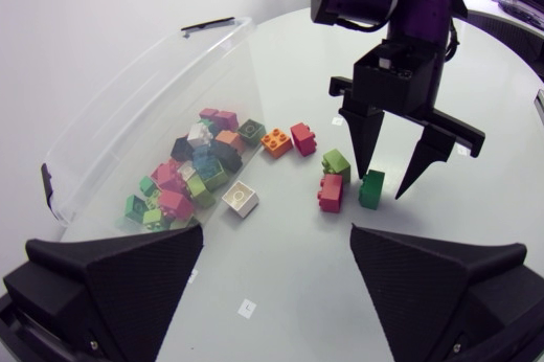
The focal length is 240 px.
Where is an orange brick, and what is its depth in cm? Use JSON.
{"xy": [276, 142], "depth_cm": 31.7}
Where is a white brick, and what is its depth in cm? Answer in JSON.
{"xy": [241, 199], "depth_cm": 27.9}
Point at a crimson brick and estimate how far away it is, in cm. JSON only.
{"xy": [302, 139], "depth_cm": 29.7}
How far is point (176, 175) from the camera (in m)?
0.22
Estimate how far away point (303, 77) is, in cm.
43.8
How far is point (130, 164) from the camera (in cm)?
17.0
